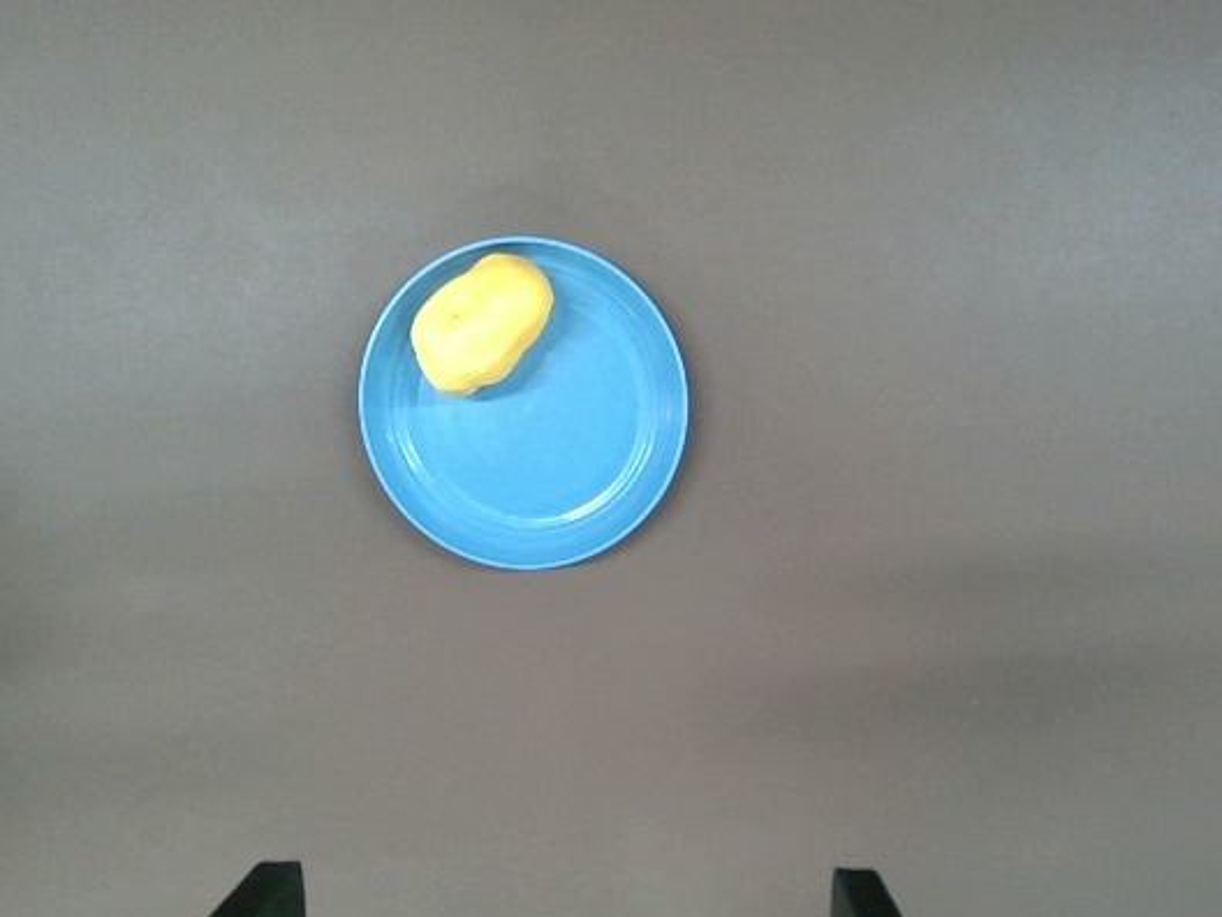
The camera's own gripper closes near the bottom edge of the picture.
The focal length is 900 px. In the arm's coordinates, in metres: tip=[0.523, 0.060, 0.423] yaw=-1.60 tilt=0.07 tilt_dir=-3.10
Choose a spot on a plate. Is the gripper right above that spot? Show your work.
Plate: pixel (533, 473)
Where the gripper would land: (608, 537)
Gap right in the image ≈ -0.046 m
Gap up in the image ≈ 0.040 m
Image right, in the arm's axes = (cos(yaw), sin(yaw)) = (cos(-1.60), sin(-1.60)) = (-0.029, -1.000)
Image up, in the arm's axes = (-sin(yaw), cos(yaw)) = (1.000, -0.029)
Move = gap right × image right + gap up × image up = -0.046 × (-0.029, -1.000) + 0.040 × (1.000, -0.029) = (0.041, 0.045) m
Goal = tip + move = (0.523, 0.060) + (0.041, 0.045) = (0.564, 0.105) m
Distance to move = √(0.041² + 0.045²) = 0.061 m
Lined up (within 0.02 m)? 0.061 ≥ 0.02, so no
